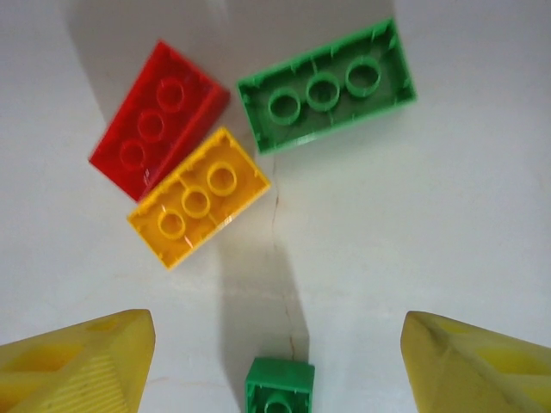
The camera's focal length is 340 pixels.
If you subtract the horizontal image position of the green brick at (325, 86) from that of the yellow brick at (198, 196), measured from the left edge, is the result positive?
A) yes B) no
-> B
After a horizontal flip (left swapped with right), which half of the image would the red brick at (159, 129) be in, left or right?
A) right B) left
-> A
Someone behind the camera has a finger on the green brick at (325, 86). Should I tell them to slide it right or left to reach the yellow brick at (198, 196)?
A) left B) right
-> A
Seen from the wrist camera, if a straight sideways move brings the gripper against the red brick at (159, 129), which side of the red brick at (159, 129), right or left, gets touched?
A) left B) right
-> B
